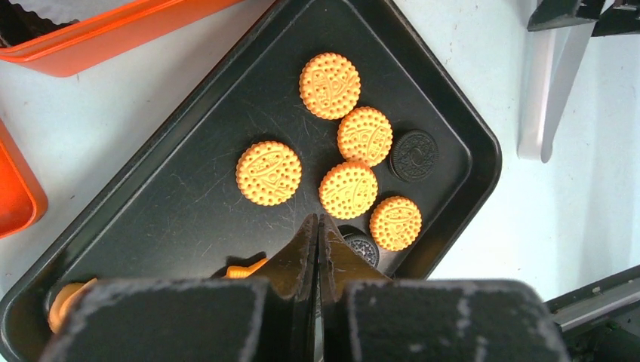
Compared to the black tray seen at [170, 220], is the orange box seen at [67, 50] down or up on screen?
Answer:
Up.
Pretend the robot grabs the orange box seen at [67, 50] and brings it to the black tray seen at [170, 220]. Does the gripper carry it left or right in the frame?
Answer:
Right.
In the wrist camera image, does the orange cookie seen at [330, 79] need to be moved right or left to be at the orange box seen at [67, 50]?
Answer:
Left.
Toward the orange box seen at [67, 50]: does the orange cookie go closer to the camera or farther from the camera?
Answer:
Closer.
